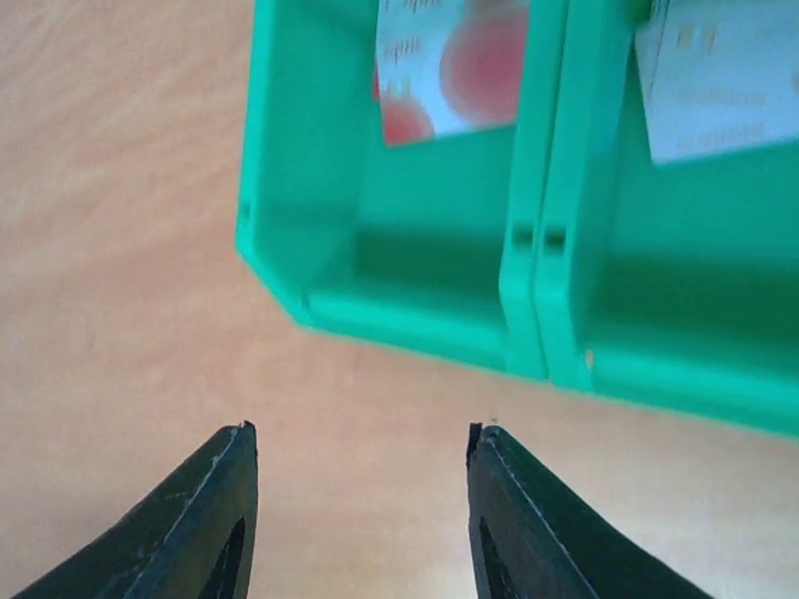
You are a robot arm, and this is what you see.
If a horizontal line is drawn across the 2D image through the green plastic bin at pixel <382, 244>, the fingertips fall below it.
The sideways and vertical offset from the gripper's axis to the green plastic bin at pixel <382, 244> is 1.0 cm to the right and 4.3 cm down.
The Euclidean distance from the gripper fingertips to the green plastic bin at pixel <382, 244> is 18.7 cm.
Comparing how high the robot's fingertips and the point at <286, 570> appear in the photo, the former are higher.
